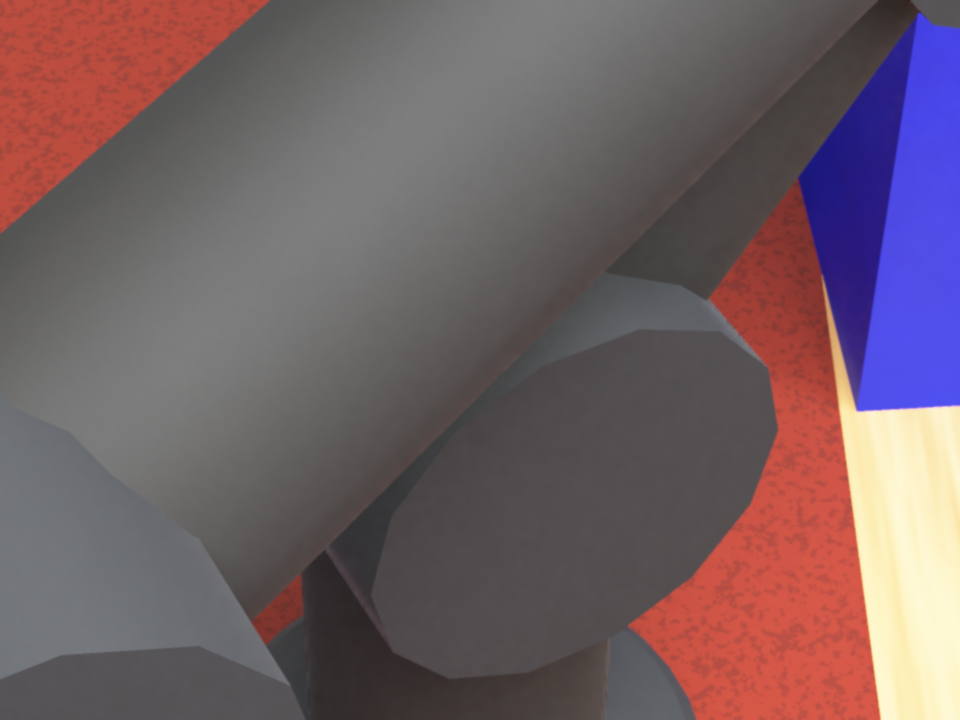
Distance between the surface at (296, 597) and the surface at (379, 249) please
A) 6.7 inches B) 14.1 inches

B)

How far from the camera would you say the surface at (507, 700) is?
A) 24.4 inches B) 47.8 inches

A)

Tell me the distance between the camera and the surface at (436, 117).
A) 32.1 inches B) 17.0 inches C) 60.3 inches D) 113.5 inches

B)

